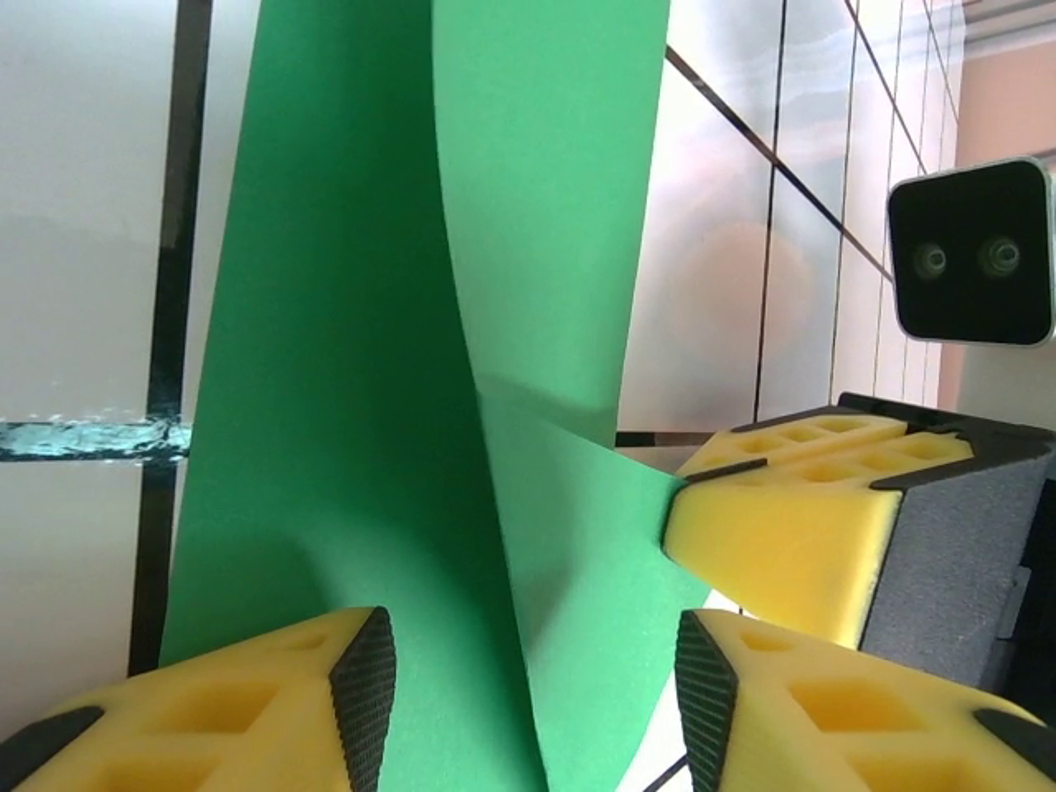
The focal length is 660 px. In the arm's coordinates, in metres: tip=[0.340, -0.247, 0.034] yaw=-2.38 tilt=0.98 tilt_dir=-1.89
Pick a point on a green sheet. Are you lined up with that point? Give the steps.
Green sheet: pixel (342, 471)
Where the gripper would land if it went straight down: (417, 600)
Error right in the picture ≈ -0.015 m
Error up in the picture ≈ 0.024 m
Picture right, in the arm's axes = (cos(yaw), sin(yaw)) = (cos(-2.38), sin(-2.38)) = (-0.724, -0.690)
Picture up, in the arm's axes = (-sin(yaw), cos(yaw)) = (0.690, -0.724)
Move = error right * picture right + error up * picture up = -0.015 * (-0.724, -0.690) + 0.024 * (0.690, -0.724) = (0.027, -0.007) m
Goal = tip + move = (0.340, -0.247) + (0.027, -0.007) = (0.367, -0.254) m
Distance to move = sqrt(0.027^2 + (-0.007)^2) = 0.028 m
Lined up (within 0.02 m)? 0.028 >= 0.02, so no
